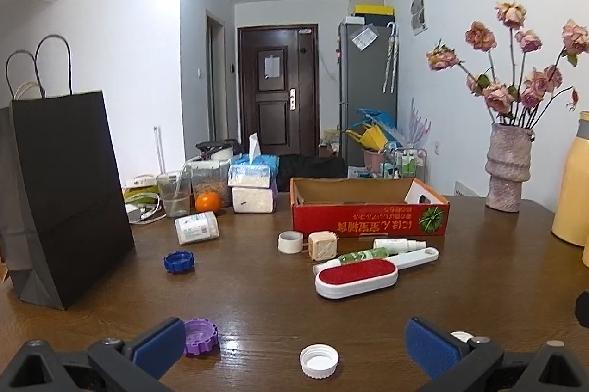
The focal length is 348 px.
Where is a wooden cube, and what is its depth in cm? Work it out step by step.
Pixel: (322, 245)
Endpoints: (308, 245), (337, 245)
Size in pixels = 337 − 308 = 29 px
Actual size ≈ 5.1 cm
Distance = focal length × actual size ÷ size in pixels = 348 × 5.1 ÷ 29 = 61.2 cm
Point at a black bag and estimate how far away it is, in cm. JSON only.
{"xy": [62, 199], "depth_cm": 45.0}
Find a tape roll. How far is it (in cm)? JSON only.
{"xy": [289, 243], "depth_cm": 62.3}
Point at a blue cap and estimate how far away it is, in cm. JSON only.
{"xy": [179, 260], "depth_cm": 57.7}
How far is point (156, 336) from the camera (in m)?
0.113
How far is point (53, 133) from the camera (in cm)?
42.4
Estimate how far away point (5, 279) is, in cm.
50.7
